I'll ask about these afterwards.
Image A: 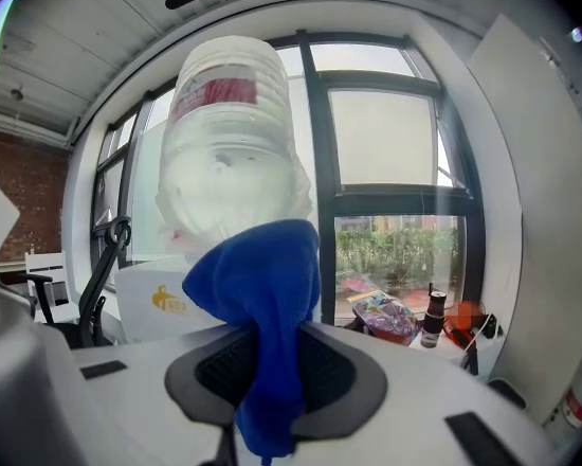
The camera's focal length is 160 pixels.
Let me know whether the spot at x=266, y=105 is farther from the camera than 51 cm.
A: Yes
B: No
B
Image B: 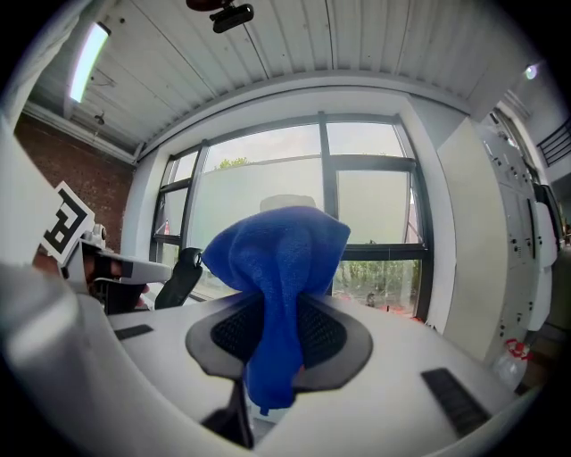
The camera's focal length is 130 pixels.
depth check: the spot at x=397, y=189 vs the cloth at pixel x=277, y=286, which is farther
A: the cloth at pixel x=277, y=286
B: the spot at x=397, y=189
B
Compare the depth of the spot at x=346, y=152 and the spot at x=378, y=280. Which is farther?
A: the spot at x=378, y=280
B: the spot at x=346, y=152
B
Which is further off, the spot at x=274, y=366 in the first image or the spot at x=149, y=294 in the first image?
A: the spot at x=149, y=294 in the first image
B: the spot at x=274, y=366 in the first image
A
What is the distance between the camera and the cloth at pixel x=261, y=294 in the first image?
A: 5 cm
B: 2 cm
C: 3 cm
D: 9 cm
D
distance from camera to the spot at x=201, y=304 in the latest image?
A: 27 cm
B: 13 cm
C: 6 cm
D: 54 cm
C
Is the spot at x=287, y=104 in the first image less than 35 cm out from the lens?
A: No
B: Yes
B
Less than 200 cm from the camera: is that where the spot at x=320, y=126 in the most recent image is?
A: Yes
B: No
A
